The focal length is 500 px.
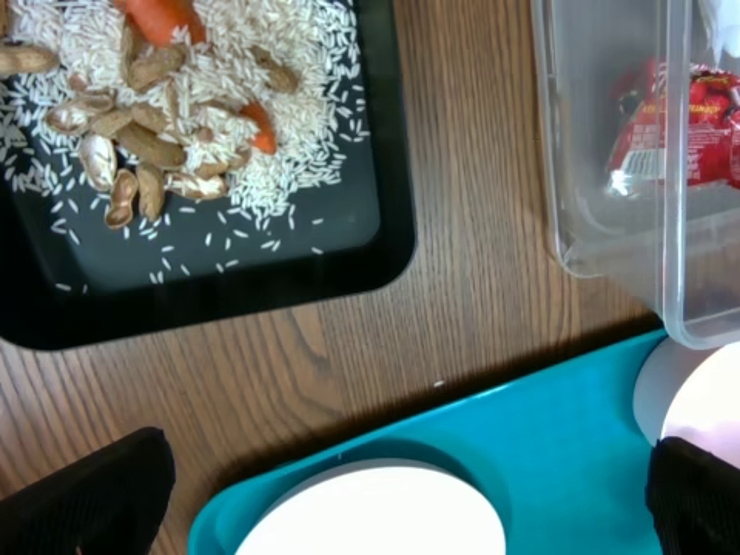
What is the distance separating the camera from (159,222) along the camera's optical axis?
0.25 metres

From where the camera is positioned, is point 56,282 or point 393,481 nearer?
point 56,282

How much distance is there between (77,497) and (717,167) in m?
0.31

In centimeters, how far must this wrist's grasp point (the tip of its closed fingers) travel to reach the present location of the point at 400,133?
17.2

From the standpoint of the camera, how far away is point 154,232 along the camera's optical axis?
254mm

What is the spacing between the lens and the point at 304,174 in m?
0.25

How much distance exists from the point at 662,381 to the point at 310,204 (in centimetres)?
24.0

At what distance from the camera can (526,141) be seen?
26.9cm

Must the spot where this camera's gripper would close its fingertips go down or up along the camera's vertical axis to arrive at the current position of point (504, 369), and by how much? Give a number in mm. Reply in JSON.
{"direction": "down", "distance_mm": 25}

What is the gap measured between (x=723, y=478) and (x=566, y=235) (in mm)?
232

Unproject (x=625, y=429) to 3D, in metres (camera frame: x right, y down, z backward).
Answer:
(0.186, 0.111, -0.348)

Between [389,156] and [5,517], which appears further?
[389,156]

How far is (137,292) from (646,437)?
1.072 feet

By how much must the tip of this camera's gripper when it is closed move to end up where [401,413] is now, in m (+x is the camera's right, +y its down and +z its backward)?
(0.013, 0.052, -0.219)

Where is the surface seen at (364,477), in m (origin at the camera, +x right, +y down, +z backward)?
(-0.003, 0.121, -0.303)

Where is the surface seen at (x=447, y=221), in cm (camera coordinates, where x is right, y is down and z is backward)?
(4.4, -3.1, -27.7)

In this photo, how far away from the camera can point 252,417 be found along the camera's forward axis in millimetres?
297

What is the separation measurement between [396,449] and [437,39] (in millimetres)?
240

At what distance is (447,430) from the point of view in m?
0.32

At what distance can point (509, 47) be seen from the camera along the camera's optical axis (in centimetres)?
25.2

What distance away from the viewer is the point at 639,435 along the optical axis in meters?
0.35

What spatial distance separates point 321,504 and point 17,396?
0.17 m

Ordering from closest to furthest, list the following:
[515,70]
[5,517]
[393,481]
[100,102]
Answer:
[5,517] → [100,102] → [515,70] → [393,481]

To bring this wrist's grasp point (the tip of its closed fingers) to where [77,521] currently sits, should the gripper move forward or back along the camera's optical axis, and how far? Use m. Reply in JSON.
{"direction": "back", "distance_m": 0.022}

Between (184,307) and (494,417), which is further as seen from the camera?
(494,417)

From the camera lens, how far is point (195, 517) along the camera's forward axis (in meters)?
0.31

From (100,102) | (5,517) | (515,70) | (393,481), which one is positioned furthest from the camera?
(393,481)
